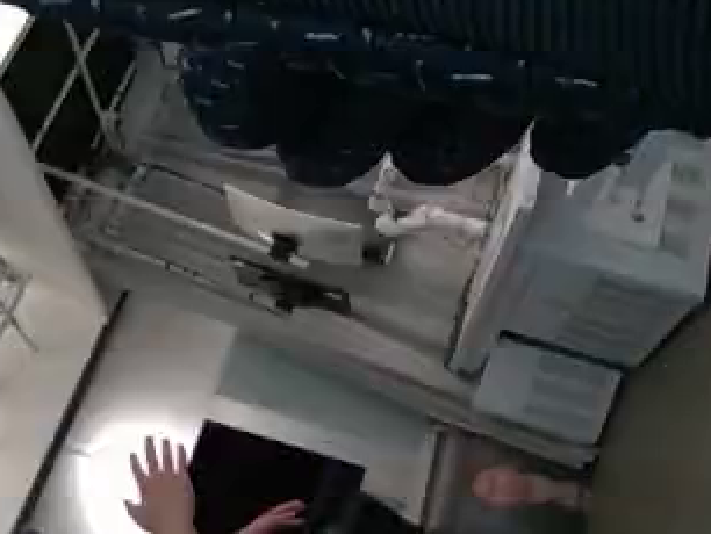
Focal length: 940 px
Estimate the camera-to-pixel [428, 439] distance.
4.17 metres
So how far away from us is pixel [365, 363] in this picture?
4.09 metres
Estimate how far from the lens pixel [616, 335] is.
3.62 metres
